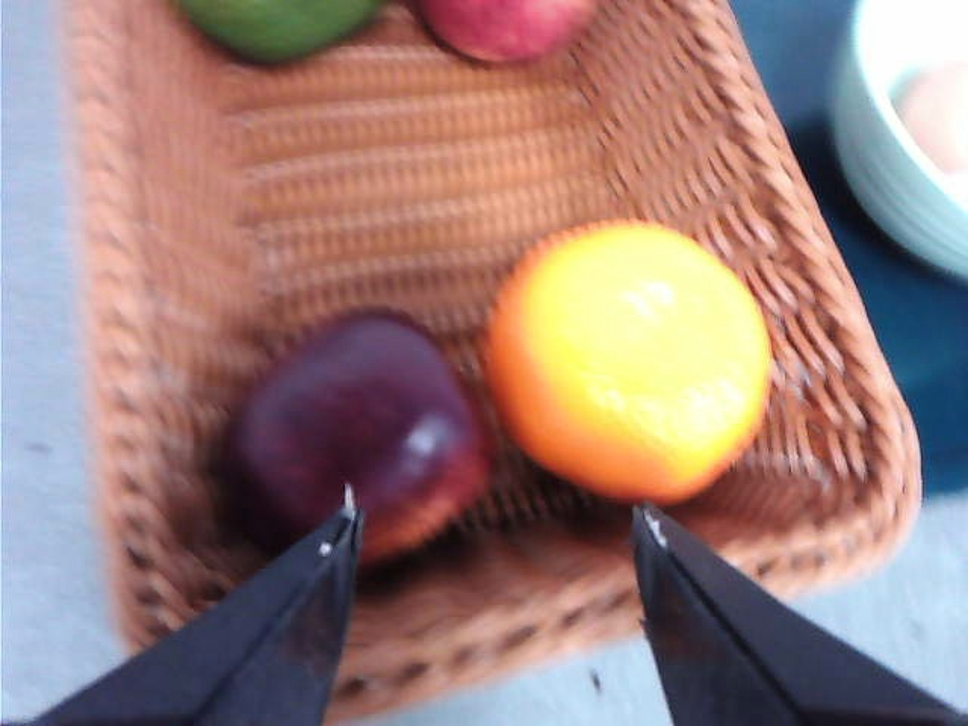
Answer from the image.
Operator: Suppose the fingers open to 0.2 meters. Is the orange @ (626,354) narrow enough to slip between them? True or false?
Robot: True.
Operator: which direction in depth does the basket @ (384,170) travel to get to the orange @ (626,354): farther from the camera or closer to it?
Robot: closer
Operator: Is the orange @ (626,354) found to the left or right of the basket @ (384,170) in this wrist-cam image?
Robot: right
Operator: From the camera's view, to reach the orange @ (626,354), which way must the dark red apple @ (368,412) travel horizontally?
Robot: right
